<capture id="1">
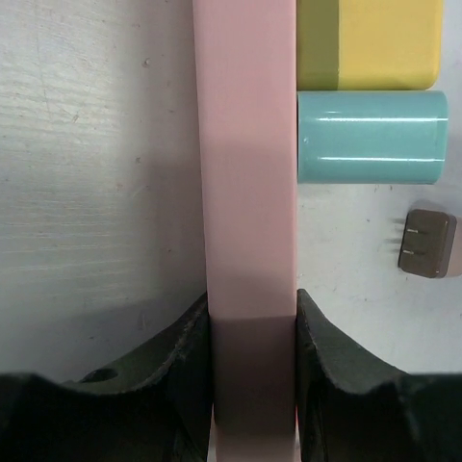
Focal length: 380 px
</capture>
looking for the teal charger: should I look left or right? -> right
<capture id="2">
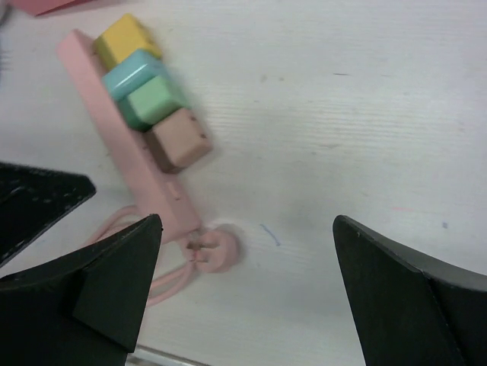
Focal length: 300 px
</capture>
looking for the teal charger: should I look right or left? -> left
